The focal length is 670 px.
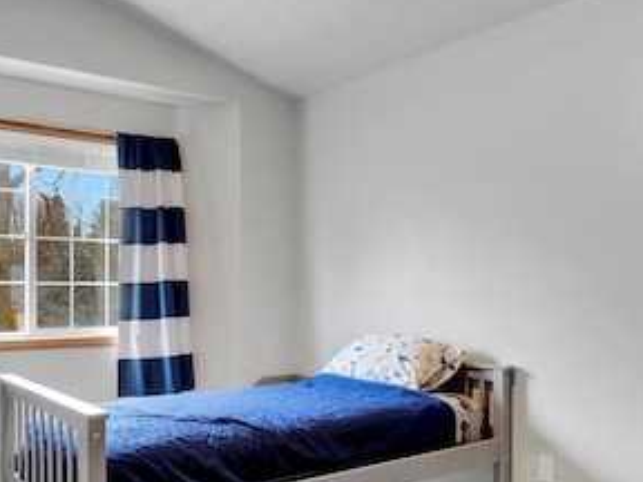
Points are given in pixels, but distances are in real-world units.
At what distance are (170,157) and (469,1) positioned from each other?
6.39 feet

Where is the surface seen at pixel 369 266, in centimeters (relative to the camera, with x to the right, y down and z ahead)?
(27, 16, 393)

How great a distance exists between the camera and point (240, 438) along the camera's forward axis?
2.37 m

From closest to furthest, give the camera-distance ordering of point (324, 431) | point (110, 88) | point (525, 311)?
point (324, 431) < point (525, 311) < point (110, 88)

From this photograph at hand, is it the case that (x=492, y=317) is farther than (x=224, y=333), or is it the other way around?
(x=224, y=333)

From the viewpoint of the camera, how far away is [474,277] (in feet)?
11.1

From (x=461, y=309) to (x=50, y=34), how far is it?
2.52 m

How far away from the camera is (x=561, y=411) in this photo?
2997mm

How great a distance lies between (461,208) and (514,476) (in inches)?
51.7

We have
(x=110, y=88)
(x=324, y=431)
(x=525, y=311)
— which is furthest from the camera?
(x=110, y=88)

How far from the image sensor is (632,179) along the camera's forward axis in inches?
111

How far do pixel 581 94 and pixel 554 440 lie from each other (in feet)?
4.96

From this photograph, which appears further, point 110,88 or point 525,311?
point 110,88

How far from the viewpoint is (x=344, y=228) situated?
13.5ft

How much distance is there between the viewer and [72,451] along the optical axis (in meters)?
2.10

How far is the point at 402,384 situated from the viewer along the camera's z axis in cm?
323

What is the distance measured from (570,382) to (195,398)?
5.42 ft

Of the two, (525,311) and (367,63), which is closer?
(525,311)

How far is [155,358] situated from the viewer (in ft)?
12.9

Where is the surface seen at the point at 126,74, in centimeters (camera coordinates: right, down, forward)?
(-108, -91, 370)

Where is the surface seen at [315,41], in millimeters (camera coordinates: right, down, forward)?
(-39, -1069, 3715)

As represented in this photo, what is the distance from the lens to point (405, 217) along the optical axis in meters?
3.73

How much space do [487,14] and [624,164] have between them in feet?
3.16
